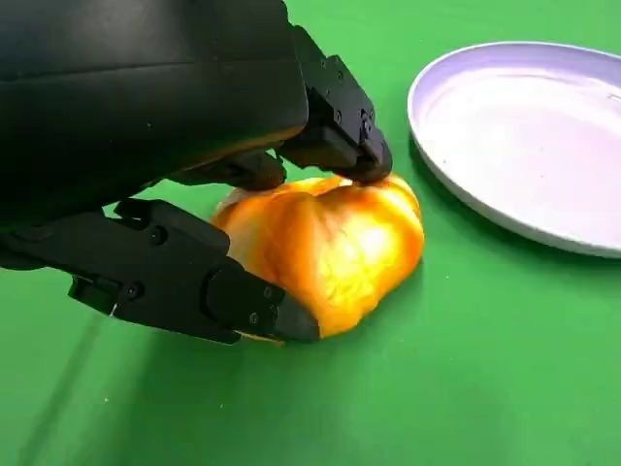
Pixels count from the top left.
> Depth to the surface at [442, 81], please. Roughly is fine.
27cm.
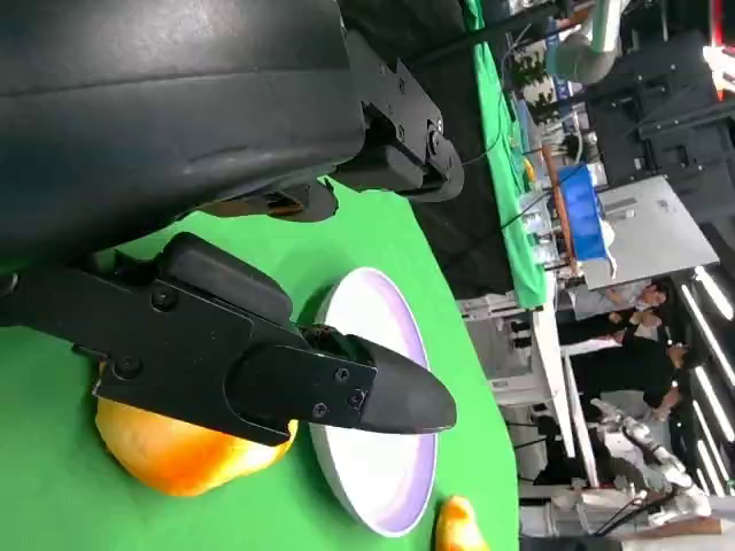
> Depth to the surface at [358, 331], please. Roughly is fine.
37cm.
